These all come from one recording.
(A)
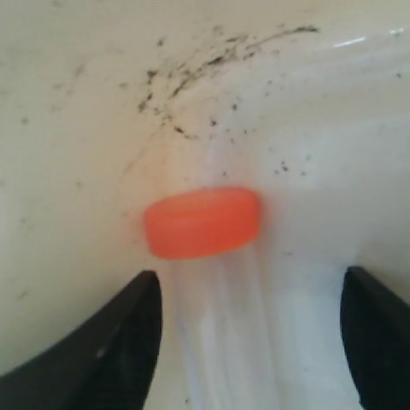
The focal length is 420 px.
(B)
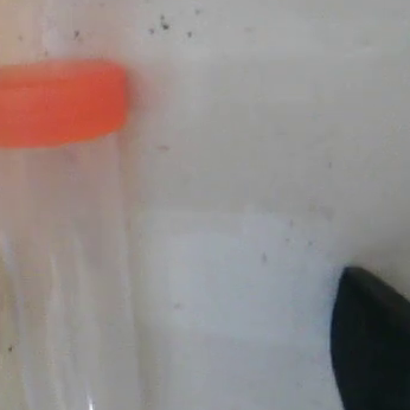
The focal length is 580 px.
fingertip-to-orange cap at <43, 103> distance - 0.050 metres
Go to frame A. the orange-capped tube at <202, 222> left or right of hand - left
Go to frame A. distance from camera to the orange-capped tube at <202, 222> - 0.107 metres
